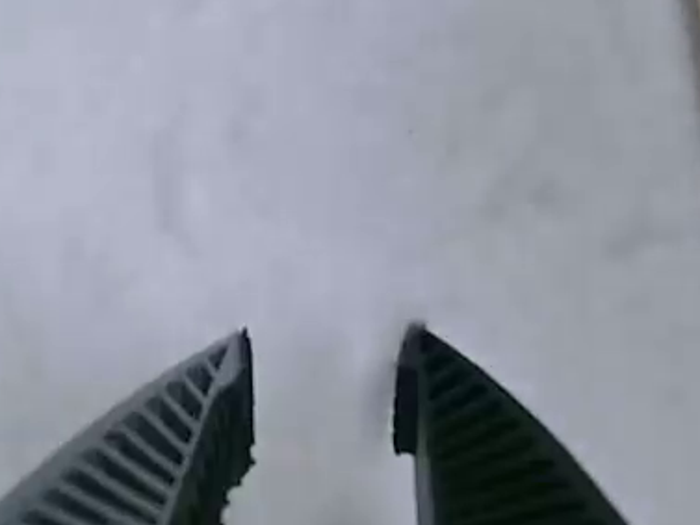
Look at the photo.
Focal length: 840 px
the spot at pixel x=487, y=166 camera depth - 160 millimeters.
distance from camera to the spot at pixel x=411, y=52 - 167 millimeters.
closer to viewer the spot at pixel x=199, y=19 vs the spot at pixel x=682, y=180 - The spot at pixel x=682, y=180.
the spot at pixel x=86, y=34 ↔ the spot at pixel x=487, y=166 distance - 96 millimeters.
distance from the spot at pixel x=41, y=433 to the spot at pixel x=411, y=52 - 106 millimeters.
depth of the spot at pixel x=628, y=318 - 150 millimeters.
the spot at pixel x=41, y=433 z distance from camera - 168 millimeters.
